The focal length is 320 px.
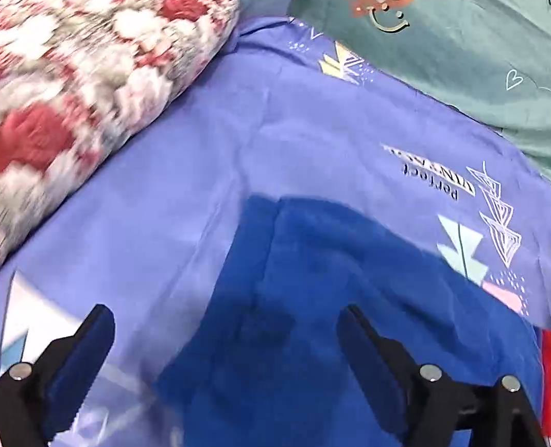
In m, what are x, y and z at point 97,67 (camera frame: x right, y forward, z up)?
(-0.162, 0.237, 0.149)

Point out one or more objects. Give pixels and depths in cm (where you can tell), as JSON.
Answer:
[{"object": "blue pants", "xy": [333, 337]}, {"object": "bed", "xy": [225, 162], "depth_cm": 33.0}]

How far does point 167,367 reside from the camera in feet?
0.640

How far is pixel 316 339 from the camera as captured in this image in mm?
239

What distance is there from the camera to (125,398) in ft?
0.550

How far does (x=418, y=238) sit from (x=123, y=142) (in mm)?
343

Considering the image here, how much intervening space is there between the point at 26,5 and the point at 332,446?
1.788ft

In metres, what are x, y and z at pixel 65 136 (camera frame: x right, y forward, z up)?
(-0.168, 0.209, 0.072)

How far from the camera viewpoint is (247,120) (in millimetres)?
389

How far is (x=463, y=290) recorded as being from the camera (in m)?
0.302

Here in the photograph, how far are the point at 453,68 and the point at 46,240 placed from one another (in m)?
0.692

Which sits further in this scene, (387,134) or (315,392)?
(387,134)

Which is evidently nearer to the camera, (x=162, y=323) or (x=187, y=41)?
(x=162, y=323)

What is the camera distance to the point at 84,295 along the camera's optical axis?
20.5 cm

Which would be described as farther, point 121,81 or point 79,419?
point 121,81

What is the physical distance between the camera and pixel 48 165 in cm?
19.8

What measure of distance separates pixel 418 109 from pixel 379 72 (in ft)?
0.340

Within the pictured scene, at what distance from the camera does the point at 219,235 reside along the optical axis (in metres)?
0.279
